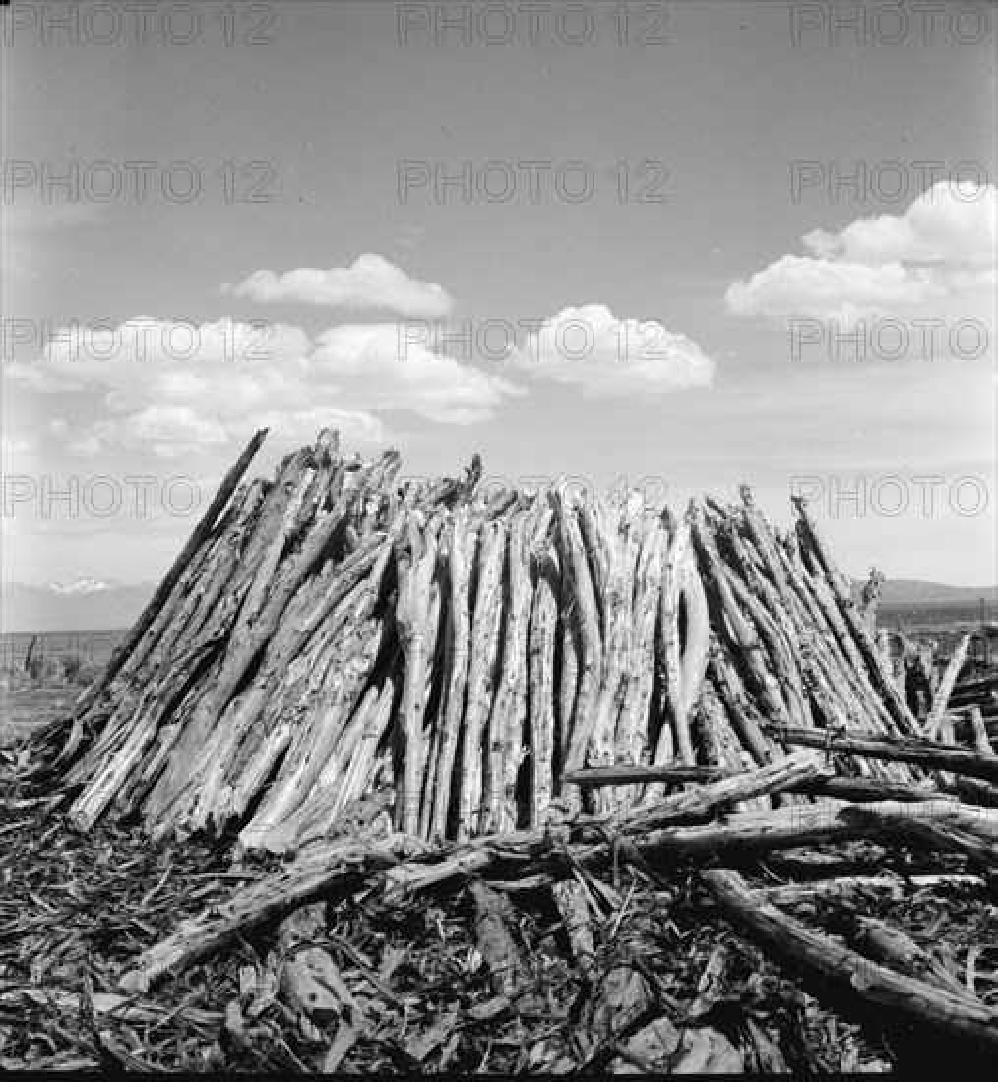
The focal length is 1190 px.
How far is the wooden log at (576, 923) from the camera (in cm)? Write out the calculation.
Edge pixels: (561, 881), (593, 975)
Actual span ≈ 38.4 cm
Span in pixels = √((593 − 561)² + (975 − 881)²) = 99 px
Depth = focal length × actual span ÷ span in pixels = 1190 × 38.4 ÷ 99 = 461.6 cm
